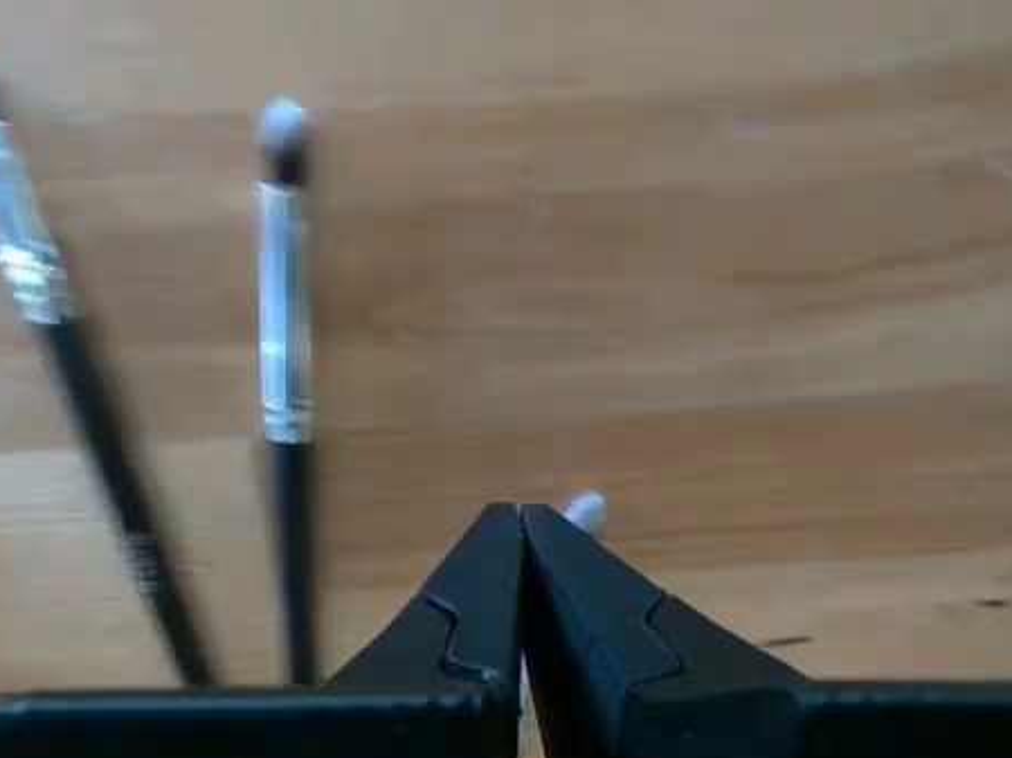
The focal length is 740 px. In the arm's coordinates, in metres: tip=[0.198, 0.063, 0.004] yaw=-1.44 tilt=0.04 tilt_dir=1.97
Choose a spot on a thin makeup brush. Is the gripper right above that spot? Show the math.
Thin makeup brush: pixel (28, 255)
Going straight down, the gripper lands at: (522, 471)
Offset right in the picture ≈ -0.079 m
Offset up in the picture ≈ 0.038 m
Picture right, in the arm's axes = (cos(yaw), sin(yaw)) = (cos(-1.44), sin(-1.44)) = (0.130, -0.991)
Picture up, in the arm's axes = (-sin(yaw), cos(yaw)) = (0.991, 0.130)
Move = offset right · picture right + offset up · picture up = -0.079 · (0.130, -0.991) + 0.038 · (0.991, 0.130) = (0.027, 0.083) m
Target = tip + move = (0.198, 0.063) + (0.027, 0.083) = (0.225, 0.146) m
Length of the move = √(0.027² + 0.083²) = 0.087 m
Lined up (within 0.02 m)? 0.087 ≥ 0.02, so no
